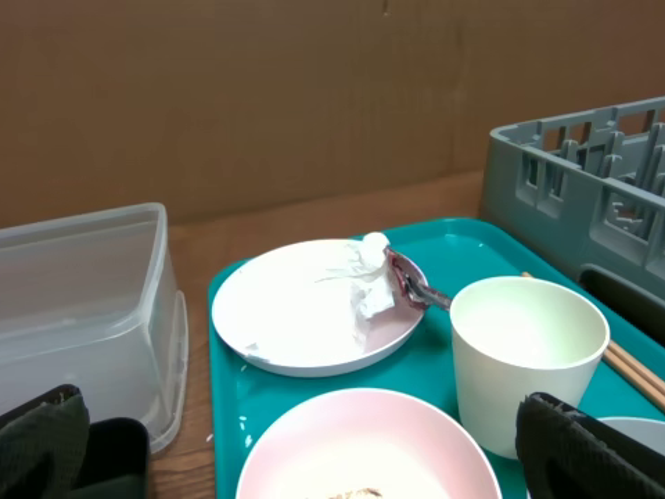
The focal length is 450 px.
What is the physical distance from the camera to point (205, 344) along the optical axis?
0.384 m

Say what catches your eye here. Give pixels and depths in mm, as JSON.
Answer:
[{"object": "pink bowl", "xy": [366, 451], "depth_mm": 260}, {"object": "white napkin", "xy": [373, 277], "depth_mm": 344}]

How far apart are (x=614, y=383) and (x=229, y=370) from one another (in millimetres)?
270

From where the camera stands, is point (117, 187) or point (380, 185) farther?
point (380, 185)

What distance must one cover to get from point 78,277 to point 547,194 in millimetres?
435

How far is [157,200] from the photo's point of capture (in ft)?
1.948

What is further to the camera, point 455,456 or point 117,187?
point 117,187

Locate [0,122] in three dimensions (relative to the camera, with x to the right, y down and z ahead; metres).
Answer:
(-0.398, -0.152, 0.512)

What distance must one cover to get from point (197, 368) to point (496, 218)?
0.348 metres

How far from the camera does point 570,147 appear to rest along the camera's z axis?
1.594 feet

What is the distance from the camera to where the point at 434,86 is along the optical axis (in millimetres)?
603

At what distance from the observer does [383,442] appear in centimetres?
26.0

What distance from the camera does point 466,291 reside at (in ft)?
0.873

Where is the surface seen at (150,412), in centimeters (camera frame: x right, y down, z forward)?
(-11.7, 10.5, 28.2)

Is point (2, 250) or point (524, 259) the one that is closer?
point (2, 250)

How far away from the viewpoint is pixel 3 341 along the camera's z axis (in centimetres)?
39.9

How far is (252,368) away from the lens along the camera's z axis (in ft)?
1.148

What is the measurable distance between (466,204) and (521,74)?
0.667 feet
